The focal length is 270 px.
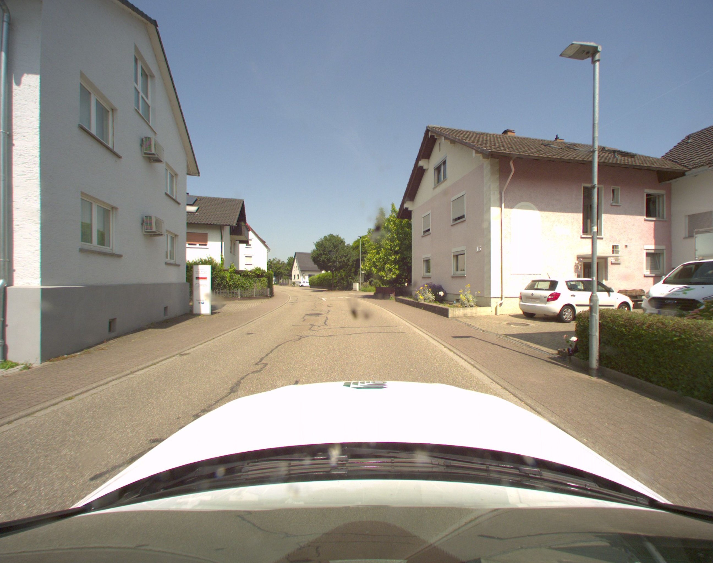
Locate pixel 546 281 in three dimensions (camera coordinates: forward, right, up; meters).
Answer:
(9.35, 6.48, -0.07)

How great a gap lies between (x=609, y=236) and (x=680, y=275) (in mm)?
5314

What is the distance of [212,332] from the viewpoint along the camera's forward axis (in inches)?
325

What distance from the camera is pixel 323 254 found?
36.6m

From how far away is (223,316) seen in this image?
12.3 meters

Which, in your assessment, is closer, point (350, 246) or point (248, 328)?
point (248, 328)

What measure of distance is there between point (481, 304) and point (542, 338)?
494cm

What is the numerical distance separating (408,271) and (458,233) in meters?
7.89

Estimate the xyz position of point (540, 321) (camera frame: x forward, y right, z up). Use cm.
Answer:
(923, 619, -142)

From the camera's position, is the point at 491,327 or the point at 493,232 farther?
the point at 493,232

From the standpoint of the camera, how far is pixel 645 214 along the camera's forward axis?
1459cm

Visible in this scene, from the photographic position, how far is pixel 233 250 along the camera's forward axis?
30612mm

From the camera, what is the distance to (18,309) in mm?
4887

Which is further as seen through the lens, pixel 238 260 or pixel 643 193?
pixel 238 260

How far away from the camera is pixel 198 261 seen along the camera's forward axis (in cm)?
2378

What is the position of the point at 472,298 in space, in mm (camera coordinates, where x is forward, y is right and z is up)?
(11874, 4942, -803)

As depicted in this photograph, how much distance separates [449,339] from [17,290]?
29.0 ft

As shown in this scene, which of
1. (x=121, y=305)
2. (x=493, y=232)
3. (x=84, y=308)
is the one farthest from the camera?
(x=493, y=232)

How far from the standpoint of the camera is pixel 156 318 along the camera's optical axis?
9668mm

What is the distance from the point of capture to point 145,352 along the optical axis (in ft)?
19.3

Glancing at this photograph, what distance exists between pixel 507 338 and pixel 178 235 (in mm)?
13596

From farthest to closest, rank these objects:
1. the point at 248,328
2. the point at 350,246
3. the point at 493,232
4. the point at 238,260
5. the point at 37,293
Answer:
1. the point at 350,246
2. the point at 238,260
3. the point at 493,232
4. the point at 248,328
5. the point at 37,293

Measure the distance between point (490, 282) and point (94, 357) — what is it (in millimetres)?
12164
